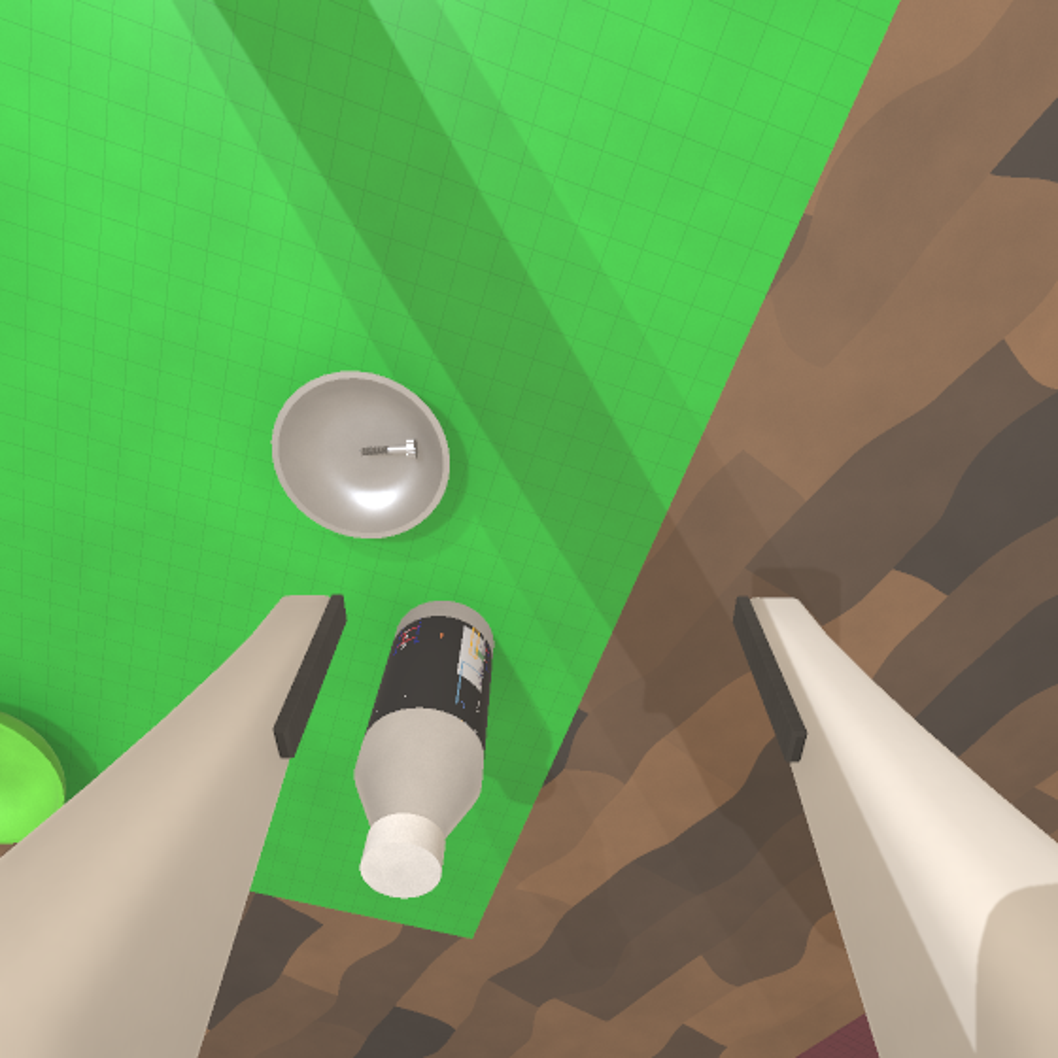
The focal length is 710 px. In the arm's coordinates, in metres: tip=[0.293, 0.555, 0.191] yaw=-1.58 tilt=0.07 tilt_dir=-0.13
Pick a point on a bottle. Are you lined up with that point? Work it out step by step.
Bottle: at (424, 745)
Spot straight below the gripper: (535, 297)
Offset right in the image: about -0.044 m
Offset up in the image: about -0.157 m
Image right, in the arm's axes = (cos(yaw), sin(yaw)) = (cos(-1.58), sin(-1.58)) = (-0.009, -1.000)
Image up, in the arm's axes = (-sin(yaw), cos(yaw)) = (1.000, -0.009)
Move = offset right * image right + offset up * image up = -0.044 * (-0.009, -1.000) + (-0.157) * (1.000, -0.009) = (-0.157, 0.045) m
New position = tip + move = (0.293, 0.555) + (-0.157, 0.045) = (0.136, 0.600) m
Distance to move = sqrt((-0.157)^2 + 0.045^2) = 0.163 m
Lined up (within 0.02 m)? 0.163 >= 0.02, so no
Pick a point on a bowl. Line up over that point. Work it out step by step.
Bowl: at (339, 467)
Spot straight below the gripper: (535, 297)
Offset right in the image: about -0.093 m
Offset up in the image: about -0.078 m
Image right, in the arm's axes = (cos(yaw), sin(yaw)) = (cos(-1.58), sin(-1.58)) = (-0.009, -1.000)
Image up, in the arm's axes = (-sin(yaw), cos(yaw)) = (1.000, -0.009)
Move = offset right * image right + offset up * image up = -0.093 * (-0.009, -1.000) + (-0.078) * (1.000, -0.009) = (-0.077, 0.094) m
New position = tip + move = (0.293, 0.555) + (-0.077, 0.094) = (0.216, 0.649) m
Distance to move = sqrt((-0.077)^2 + 0.094^2) = 0.122 m
Lined up already (within 0.02 m)? 0.122 >= 0.02, so no
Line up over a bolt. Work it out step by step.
Bolt: at (403, 448)
Spot straight below the gripper: (535, 297)
Offset right in the image: about -0.060 m
Offset up in the image: about -0.066 m
Image right, in the arm's axes = (cos(yaw), sin(yaw)) = (cos(-1.58), sin(-1.58)) = (-0.009, -1.000)
Image up, in the arm's axes = (-sin(yaw), cos(yaw)) = (1.000, -0.009)
Move = offset right * image right + offset up * image up = -0.060 * (-0.009, -1.000) + (-0.066) * (1.000, -0.009) = (-0.065, 0.061) m
New position = tip + move = (0.293, 0.555) + (-0.065, 0.061) = (0.228, 0.616) m
Distance to move = sqrt((-0.065)^2 + 0.061^2) = 0.089 m
Lined up already (within 0.02 m)? 0.089 >= 0.02, so no
